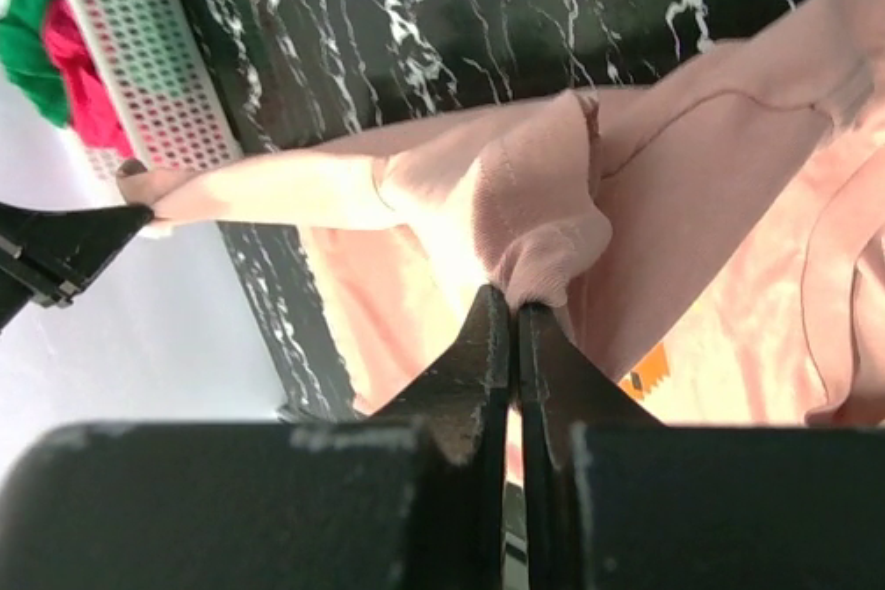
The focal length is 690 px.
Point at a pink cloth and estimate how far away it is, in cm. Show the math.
Position in the image: (97, 123)
Opposite edges: (47, 12), (106, 147)
Size in pixels = √((106 − 47)² + (147 − 12)²) = 147 px
Real size ≈ 13.5 cm
Depth = focal length × real size ÷ size in pixels = 690 × 13.5 ÷ 147 = 63.4 cm
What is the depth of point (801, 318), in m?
0.319
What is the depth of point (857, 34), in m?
0.244
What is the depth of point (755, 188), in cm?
21.1
